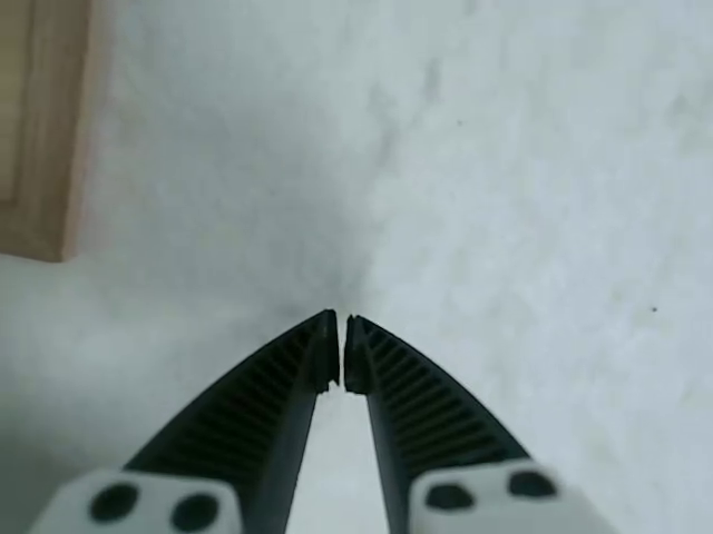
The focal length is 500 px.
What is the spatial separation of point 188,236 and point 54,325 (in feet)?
0.131

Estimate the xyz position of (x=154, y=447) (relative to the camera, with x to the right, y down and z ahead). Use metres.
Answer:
(-0.032, 0.031, 0.082)

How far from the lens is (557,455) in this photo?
0.140 meters

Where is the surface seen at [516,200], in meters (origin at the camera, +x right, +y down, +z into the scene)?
(0.040, -0.014, 0.122)

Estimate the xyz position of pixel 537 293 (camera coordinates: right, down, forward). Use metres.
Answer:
(0.047, 0.009, 0.128)

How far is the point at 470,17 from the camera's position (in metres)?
0.112

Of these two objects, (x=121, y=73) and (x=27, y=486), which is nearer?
(x=121, y=73)

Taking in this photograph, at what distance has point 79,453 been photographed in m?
0.132

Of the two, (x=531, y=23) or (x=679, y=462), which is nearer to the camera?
(x=531, y=23)

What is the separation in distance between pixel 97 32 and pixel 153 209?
3.9cm

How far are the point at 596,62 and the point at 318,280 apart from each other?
82 mm

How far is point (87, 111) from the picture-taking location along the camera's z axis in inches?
4.36

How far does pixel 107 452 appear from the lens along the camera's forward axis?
0.132 meters

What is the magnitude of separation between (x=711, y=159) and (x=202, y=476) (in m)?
0.132

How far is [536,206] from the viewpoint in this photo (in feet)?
0.404

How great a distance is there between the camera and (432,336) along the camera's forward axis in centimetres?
13.0

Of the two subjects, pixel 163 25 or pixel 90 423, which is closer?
pixel 163 25

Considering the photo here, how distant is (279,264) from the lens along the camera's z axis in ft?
0.404

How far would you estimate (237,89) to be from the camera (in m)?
0.113

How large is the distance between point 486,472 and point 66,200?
0.330 ft

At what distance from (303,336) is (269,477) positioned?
0.038 m
